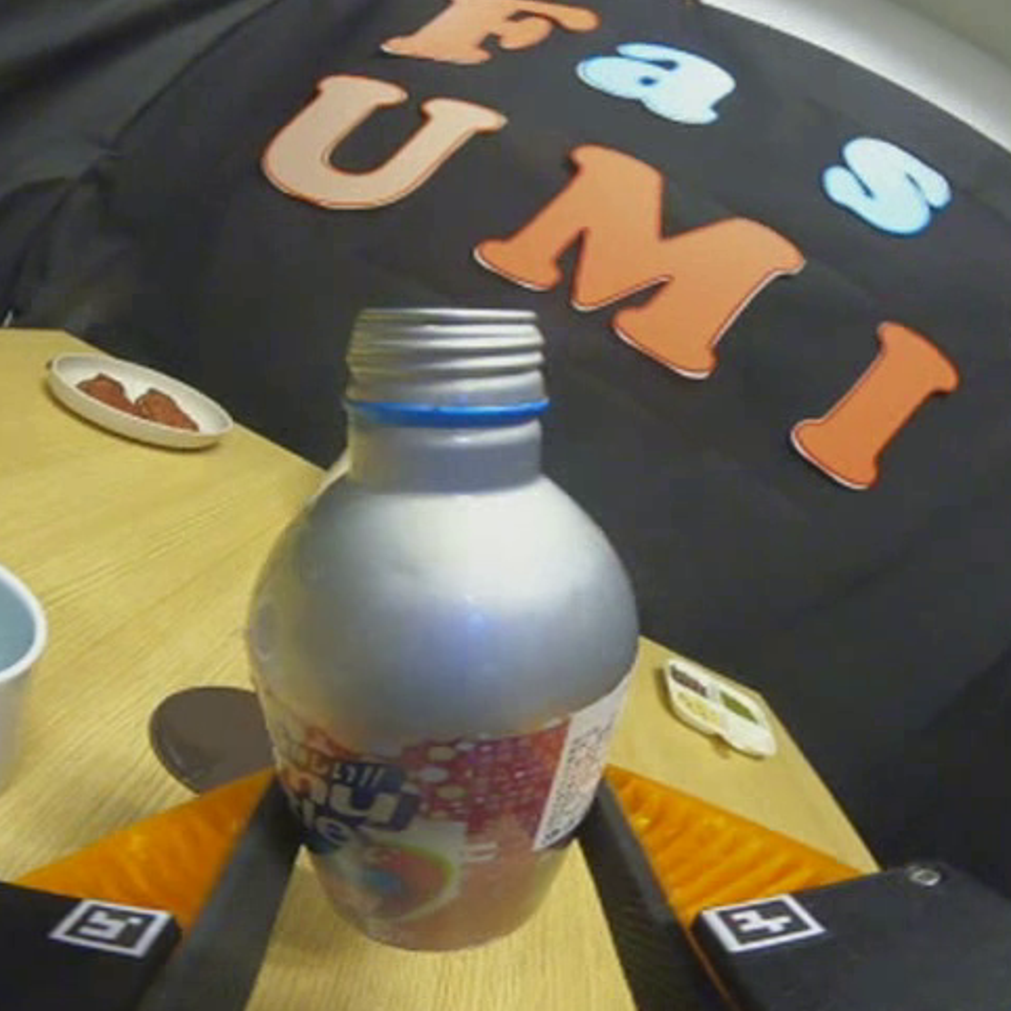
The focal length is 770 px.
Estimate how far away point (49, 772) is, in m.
0.20
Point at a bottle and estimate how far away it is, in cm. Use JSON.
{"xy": [443, 630], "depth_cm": 9.4}
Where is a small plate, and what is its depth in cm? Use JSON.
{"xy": [97, 368], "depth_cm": 55.7}
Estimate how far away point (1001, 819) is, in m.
0.70
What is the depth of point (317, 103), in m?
0.67
